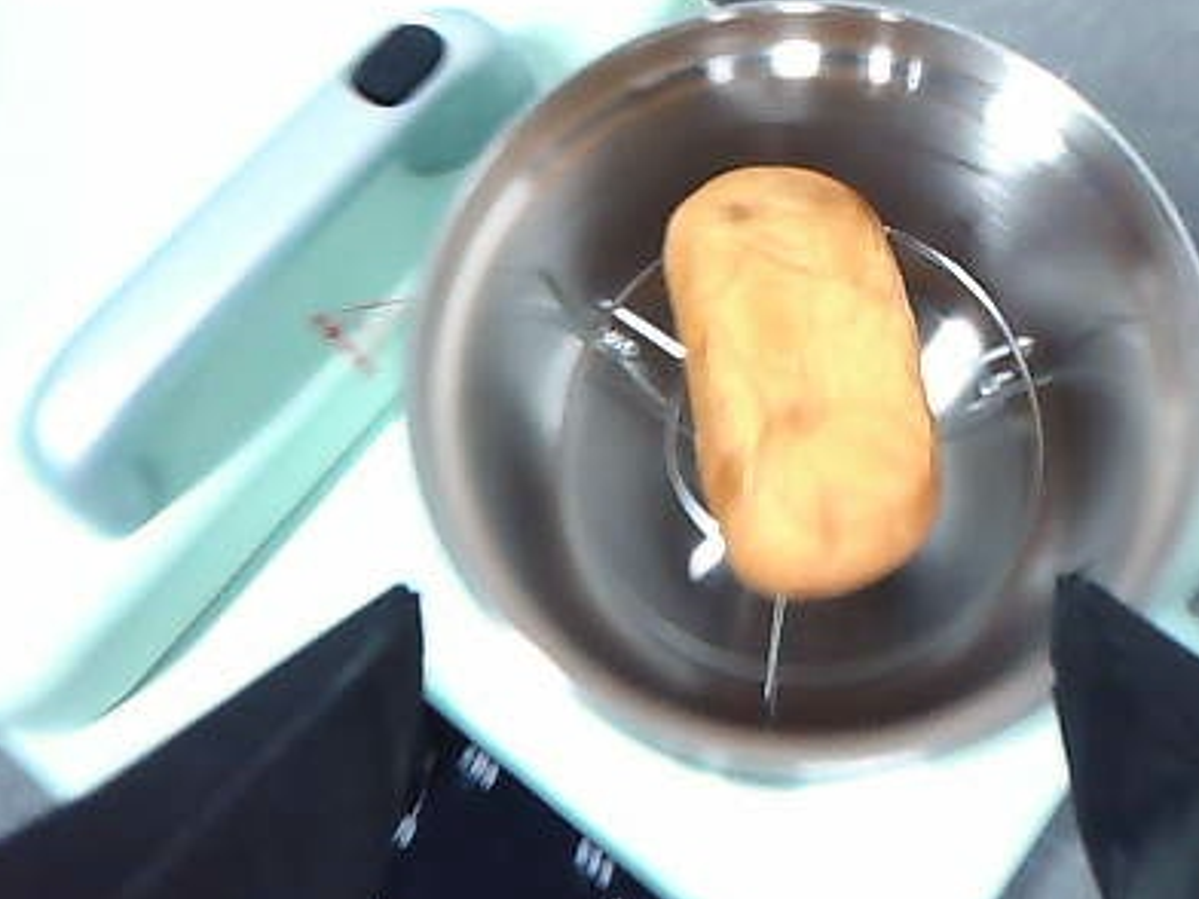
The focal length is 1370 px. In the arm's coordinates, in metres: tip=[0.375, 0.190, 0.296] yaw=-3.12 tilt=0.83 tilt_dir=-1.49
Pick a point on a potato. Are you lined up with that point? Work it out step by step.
Potato: pixel (787, 298)
Going straight down, the gripper lands at: (777, 790)
Error right in the picture ≈ 0.003 m
Error up in the picture ≈ 0.091 m
Picture right, in the arm's axes = (cos(yaw), sin(yaw)) = (cos(-3.12), sin(-3.12)) = (-1.000, -0.022)
Picture up, in the arm's axes = (-sin(yaw), cos(yaw)) = (0.022, -1.000)
Move = error right × picture right + error up × picture up = 0.003 × (-1.000, -0.022) + 0.091 × (0.022, -1.000) = (-0.001, -0.091) m
Goal = tip + move = (0.375, 0.190) + (-0.001, -0.091) = (0.374, 0.099) m
Distance to move = √((-0.001)² + (-0.091)²) = 0.091 m
Lined up (within 0.02 m)? 0.091 ≥ 0.02, so no
